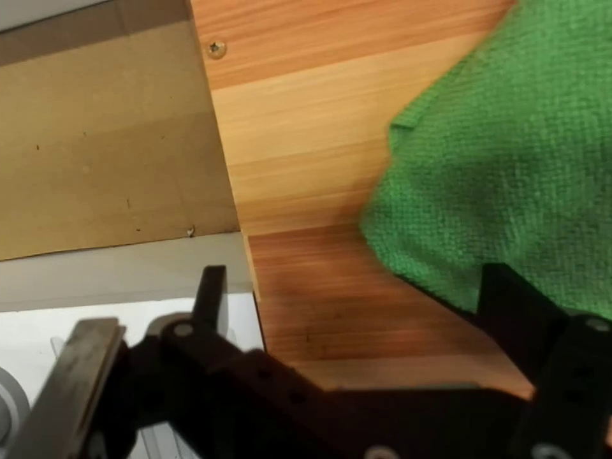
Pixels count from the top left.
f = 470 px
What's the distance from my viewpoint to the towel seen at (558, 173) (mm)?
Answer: 138 mm
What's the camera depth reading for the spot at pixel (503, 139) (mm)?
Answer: 141 mm
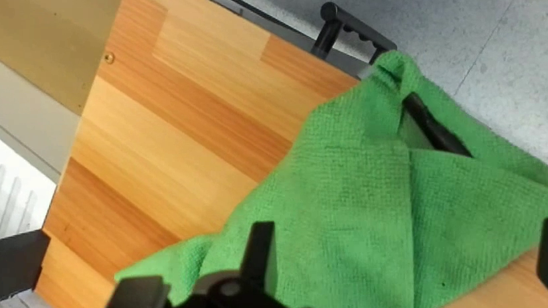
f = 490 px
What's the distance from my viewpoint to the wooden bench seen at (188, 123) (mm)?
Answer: 301 mm
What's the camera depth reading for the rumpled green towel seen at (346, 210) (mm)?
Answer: 229 mm
